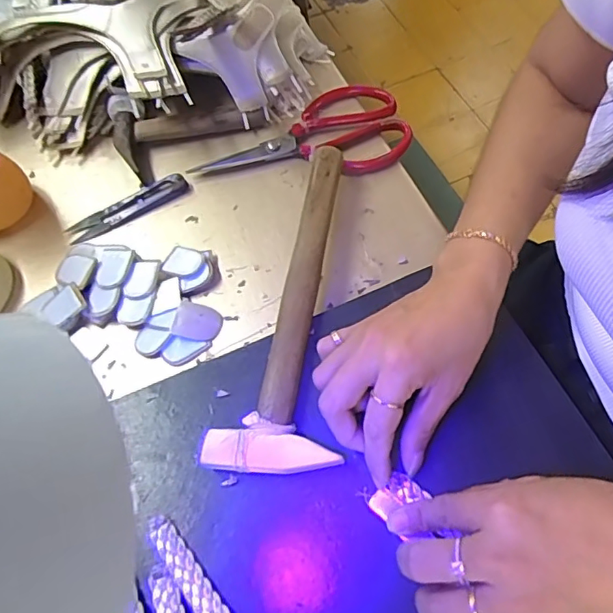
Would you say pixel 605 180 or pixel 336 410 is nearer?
pixel 605 180

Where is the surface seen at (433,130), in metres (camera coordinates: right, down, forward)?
(0.357, -0.496, 1.379)

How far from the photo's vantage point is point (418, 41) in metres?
1.501

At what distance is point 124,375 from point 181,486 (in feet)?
0.341

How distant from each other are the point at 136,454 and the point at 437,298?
0.211 metres

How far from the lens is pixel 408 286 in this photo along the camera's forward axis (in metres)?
0.382

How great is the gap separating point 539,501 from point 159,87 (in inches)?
16.48

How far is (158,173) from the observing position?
474 mm

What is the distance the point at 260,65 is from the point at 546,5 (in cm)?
147.0

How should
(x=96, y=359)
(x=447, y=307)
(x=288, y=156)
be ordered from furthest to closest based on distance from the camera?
(x=288, y=156) → (x=96, y=359) → (x=447, y=307)

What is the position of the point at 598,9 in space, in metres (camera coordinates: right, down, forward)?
(0.162, -0.166, 0.251)

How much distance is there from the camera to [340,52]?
150.3 cm

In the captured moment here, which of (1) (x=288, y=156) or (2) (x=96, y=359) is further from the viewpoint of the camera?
(1) (x=288, y=156)

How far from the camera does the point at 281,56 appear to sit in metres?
0.471

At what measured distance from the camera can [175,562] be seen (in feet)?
1.079

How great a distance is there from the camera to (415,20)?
1.536 m

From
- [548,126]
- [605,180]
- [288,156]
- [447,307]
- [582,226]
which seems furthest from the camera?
[288,156]

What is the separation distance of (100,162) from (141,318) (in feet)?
0.573

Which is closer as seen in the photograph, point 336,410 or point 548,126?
point 336,410

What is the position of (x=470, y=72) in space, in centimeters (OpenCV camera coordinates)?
(49.1, -70.7, 143.8)

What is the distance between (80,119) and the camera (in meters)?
0.483

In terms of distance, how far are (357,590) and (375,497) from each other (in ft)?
0.161

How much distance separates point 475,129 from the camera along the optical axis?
4.423 ft
